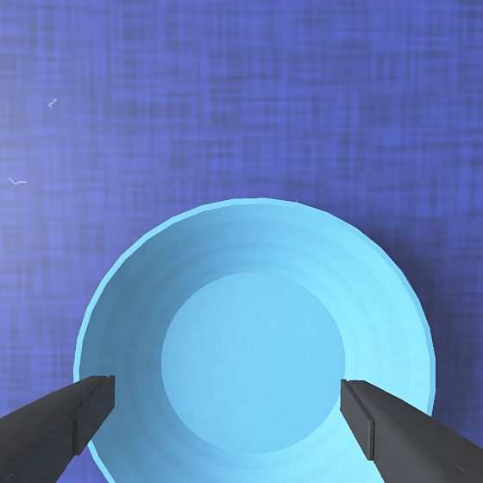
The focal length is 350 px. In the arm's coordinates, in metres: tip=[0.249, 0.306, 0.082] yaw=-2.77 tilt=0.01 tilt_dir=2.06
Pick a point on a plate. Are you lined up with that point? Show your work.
Plate: pixel (249, 347)
Going straight down, the gripper lands at: (233, 321)
Gap right in the image ≈ 0.009 m
Gap up in the image ≈ -0.015 m
Image right, in the arm's axes = (cos(yaw), sin(yaw)) = (cos(-2.77), sin(-2.77)) = (-0.932, -0.363)
Image up, in the arm's axes = (-sin(yaw), cos(yaw)) = (0.363, -0.932)
Move = gap right × image right + gap up × image up = 0.009 × (-0.932, -0.363) + (-0.015) × (0.363, -0.932) = (-0.014, 0.011) m
New position = tip + move = (0.249, 0.306) + (-0.014, 0.011) = (0.235, 0.317) m
Length of the move = √((-0.014)² + 0.011²) = 0.018 m
Lined up (within 0.02 m)? 0.018 < 0.02, so yes
